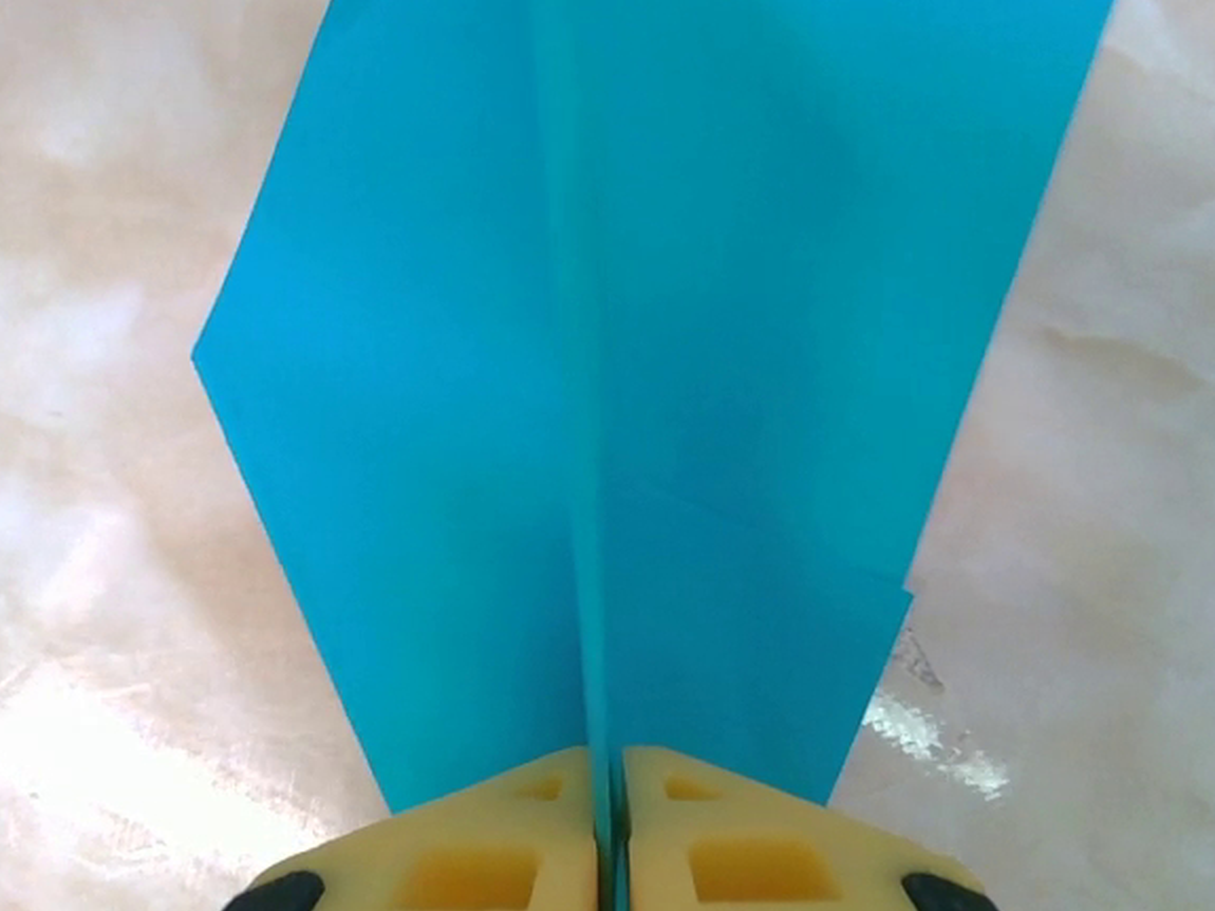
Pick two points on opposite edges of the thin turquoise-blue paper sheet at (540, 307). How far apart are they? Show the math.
Actual size ≈ 9.3 cm
Edges: (257, 210), (949, 447)
Apparent size = √((949 - 257)² + (447 - 210)²) = 731 px
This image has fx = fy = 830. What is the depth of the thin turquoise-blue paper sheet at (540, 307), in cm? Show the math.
Depth = focal length · actual size / apparent size = 830 · 9.3 / 731 = 10.6 cm
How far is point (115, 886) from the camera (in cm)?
10.0
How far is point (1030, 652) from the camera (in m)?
0.106
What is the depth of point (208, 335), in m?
0.103
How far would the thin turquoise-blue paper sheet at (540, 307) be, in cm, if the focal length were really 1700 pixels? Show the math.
Depth = focal length · actual size / apparent size = 1700 · 9.3 / 731 = 21.6 cm
